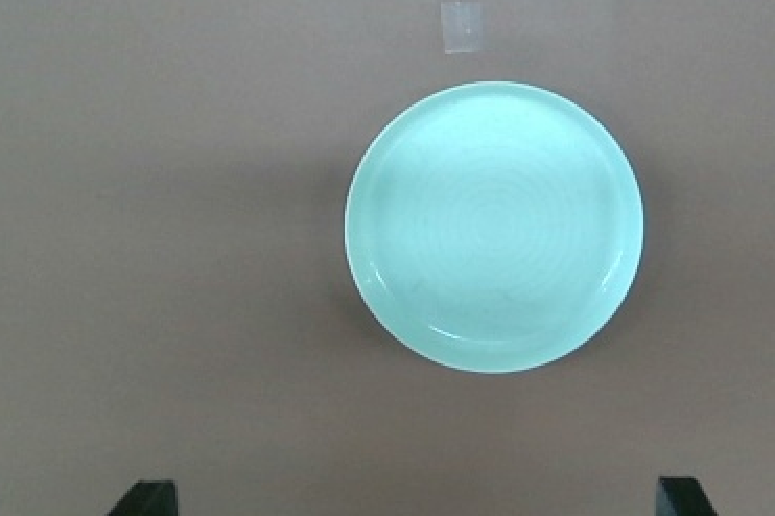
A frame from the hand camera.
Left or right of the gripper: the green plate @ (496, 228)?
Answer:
Right.
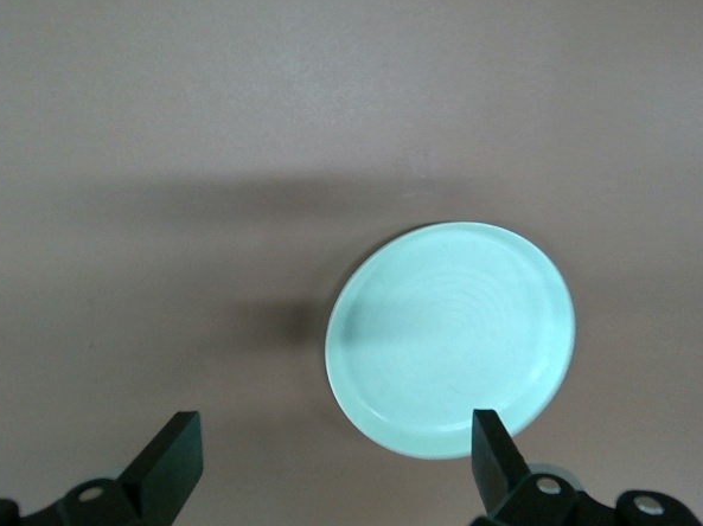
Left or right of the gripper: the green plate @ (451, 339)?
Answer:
Right.
